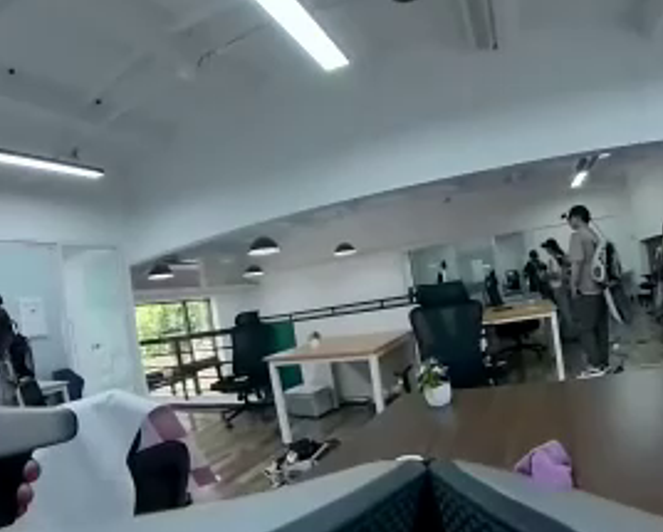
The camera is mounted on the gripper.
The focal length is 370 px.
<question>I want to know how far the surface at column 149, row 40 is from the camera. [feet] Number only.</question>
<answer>10.9</answer>
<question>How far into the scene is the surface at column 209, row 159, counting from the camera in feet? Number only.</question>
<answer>15.8</answer>
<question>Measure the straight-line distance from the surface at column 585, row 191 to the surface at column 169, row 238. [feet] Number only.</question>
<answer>20.1</answer>
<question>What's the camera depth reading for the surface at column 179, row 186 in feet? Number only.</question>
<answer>16.7</answer>
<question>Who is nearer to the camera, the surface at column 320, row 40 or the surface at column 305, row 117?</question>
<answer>surface at column 320, row 40</answer>
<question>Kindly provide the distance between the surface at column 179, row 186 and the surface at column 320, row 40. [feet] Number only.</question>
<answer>11.1</answer>
